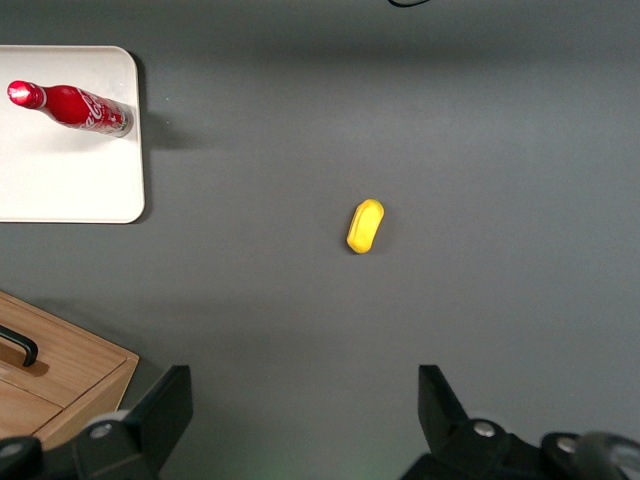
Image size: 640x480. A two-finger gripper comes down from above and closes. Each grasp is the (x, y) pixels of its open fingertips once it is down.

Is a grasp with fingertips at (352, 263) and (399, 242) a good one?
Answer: No

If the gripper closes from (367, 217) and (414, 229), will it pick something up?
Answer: No

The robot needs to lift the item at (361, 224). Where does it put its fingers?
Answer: [[345, 217], [380, 231]]

